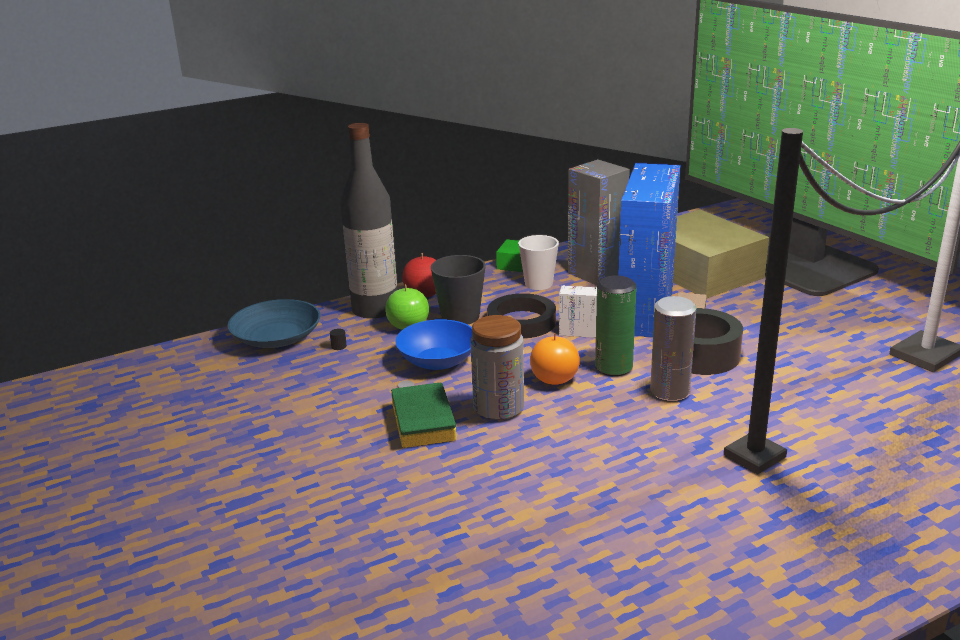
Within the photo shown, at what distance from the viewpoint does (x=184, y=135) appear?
5.080m

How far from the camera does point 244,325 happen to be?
59.07 inches

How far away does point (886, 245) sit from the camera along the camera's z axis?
150.2cm

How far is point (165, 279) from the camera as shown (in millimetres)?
3455

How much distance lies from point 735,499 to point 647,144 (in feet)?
11.746

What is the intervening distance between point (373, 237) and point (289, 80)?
4.553 metres

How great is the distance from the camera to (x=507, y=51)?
4.752 meters

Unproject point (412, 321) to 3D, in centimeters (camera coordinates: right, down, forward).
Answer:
(-10.2, 0.2, 146.7)

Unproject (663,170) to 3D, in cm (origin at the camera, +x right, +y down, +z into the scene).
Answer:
(27.8, -22.6, 146.8)

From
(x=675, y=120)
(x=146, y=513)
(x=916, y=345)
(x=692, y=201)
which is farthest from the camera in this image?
(x=675, y=120)

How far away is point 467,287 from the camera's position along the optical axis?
1466 millimetres

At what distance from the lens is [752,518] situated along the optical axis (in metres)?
1.071

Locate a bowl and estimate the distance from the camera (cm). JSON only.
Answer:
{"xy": [274, 323], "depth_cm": 152.3}

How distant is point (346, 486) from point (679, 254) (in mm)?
716

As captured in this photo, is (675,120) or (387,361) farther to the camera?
(675,120)

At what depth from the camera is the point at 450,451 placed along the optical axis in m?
1.205

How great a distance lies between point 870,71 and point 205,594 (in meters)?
1.167

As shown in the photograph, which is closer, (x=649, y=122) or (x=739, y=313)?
(x=739, y=313)
